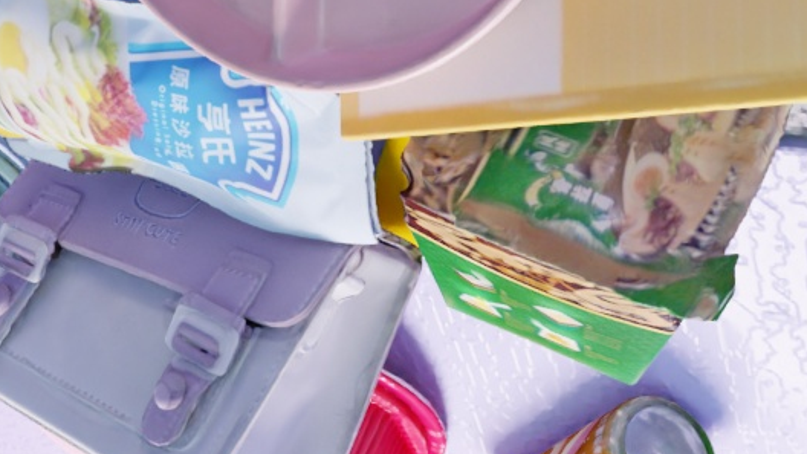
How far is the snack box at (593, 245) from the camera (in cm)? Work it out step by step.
Endpoints: (400, 162), (771, 162)
Actual span: about 13.3 cm
Span in the image = 771 - 400 = 371 px
Focal length: about 1400 px
Distance = focal length * actual span / span in the image = 1400 * 13.3 / 371 = 50.2 cm
